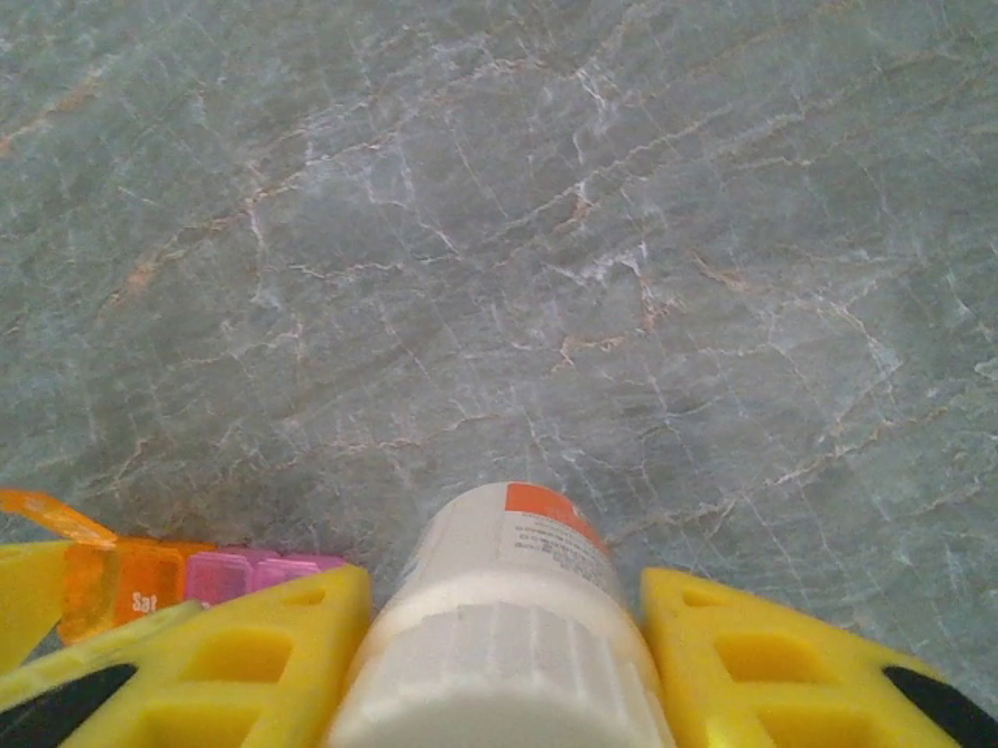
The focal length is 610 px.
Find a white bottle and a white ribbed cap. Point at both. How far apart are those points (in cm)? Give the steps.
White bottle: pixel (507, 642), depth ≈ 6.5 cm
White ribbed cap: pixel (484, 677), depth ≈ 5.9 cm
Offset across the image ≈ 0.3 cm
Depth offset = 6.5 - 5.9 = 0.6 cm
Straight-line distance = √(offset across the image² + depth offset²) = √(0.3² + 0.6²) = 0.7 cm
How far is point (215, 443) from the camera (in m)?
0.25
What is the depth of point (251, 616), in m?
0.07
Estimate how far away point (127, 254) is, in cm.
27.0
